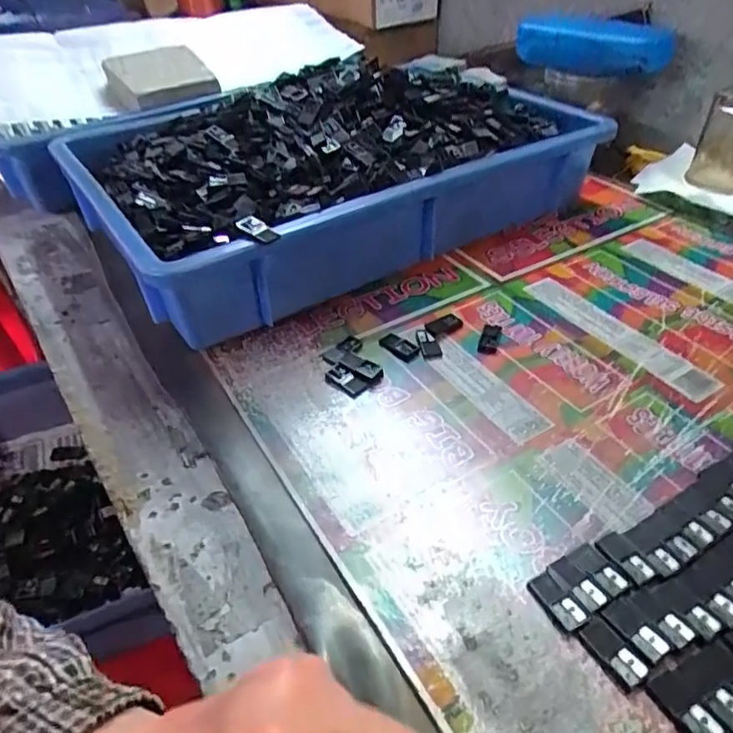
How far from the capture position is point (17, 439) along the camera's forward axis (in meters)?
0.58

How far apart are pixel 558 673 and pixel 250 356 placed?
0.879 feet

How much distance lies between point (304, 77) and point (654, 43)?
13.57 inches

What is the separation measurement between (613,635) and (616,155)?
23.28 inches

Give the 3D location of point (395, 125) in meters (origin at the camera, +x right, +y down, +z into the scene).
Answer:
(0.025, -0.205, 0.489)

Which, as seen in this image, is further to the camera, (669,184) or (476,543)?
(669,184)

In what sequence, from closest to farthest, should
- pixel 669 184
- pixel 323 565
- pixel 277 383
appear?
1. pixel 323 565
2. pixel 277 383
3. pixel 669 184

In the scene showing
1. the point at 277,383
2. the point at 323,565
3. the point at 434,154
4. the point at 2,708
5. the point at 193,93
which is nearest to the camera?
the point at 2,708

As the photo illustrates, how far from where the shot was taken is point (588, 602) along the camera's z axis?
258 mm

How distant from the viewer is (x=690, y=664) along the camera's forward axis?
0.24 metres

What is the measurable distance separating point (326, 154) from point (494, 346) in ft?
0.70

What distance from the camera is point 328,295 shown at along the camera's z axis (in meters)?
0.43

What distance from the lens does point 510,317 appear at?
428 millimetres

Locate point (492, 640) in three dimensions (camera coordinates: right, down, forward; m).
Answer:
(0.054, 0.119, 0.249)

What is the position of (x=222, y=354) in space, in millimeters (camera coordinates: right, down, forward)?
(-102, -9, 406)

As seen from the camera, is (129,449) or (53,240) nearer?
(129,449)

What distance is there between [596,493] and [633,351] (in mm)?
136

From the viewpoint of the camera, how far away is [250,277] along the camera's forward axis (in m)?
0.38

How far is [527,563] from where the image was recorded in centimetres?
27.6

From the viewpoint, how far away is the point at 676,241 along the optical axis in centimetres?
51.2

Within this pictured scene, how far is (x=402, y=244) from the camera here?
1.402ft

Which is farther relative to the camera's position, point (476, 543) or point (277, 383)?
point (277, 383)

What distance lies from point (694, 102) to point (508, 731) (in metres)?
0.63
